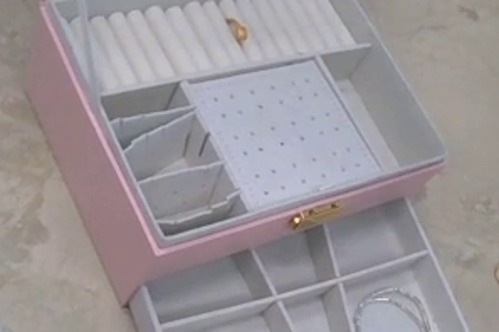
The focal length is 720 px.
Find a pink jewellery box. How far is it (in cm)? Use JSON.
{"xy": [246, 141], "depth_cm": 44.0}
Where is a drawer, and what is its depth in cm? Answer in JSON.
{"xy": [264, 324], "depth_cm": 46.8}
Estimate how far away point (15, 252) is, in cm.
43.6
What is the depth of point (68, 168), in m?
0.454
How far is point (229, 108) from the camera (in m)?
0.446
